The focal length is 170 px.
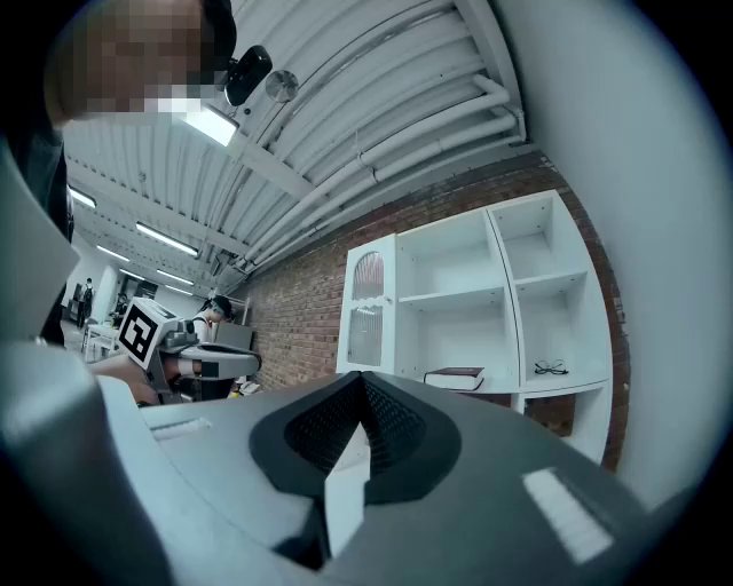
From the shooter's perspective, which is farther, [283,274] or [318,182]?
[283,274]

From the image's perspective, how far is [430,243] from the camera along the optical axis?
78.4 centimetres

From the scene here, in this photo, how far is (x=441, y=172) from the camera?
3.430 ft

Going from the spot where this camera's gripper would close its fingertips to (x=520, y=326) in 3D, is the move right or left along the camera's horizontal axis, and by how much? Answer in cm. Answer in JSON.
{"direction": "right", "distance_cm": 45.1}

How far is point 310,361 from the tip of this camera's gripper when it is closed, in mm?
1425

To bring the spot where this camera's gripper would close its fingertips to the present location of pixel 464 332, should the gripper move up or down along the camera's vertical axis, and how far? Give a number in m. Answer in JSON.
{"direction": "down", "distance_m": 0.135}

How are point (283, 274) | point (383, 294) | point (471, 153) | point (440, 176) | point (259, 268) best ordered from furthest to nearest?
point (259, 268)
point (283, 274)
point (440, 176)
point (471, 153)
point (383, 294)

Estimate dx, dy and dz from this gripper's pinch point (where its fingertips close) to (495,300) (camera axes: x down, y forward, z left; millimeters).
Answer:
(-12, 474, -507)

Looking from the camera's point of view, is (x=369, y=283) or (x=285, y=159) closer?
(x=369, y=283)

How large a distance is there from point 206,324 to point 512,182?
3366 mm

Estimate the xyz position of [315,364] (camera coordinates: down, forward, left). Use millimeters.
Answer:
(601, 1297, 407)

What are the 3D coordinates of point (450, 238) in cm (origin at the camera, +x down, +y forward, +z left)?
(-23.5, 73.2, -38.7)

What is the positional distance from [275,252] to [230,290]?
2904mm

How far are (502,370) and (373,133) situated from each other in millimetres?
1632

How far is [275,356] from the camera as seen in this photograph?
1.732 m

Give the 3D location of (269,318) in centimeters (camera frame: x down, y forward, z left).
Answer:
(37.9, 207.3, 125.9)

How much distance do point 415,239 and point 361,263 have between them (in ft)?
0.939

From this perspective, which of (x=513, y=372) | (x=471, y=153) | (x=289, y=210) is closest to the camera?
(x=513, y=372)

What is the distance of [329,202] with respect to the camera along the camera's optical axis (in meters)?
1.362

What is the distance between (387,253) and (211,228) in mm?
3055

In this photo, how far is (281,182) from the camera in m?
1.365

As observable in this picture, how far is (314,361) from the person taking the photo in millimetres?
1319

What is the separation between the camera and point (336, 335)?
1250mm

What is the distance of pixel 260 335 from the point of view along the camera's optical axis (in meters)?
2.129

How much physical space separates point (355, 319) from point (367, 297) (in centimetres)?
11.7

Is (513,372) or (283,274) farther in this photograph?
(283,274)

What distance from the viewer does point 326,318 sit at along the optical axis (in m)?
1.367
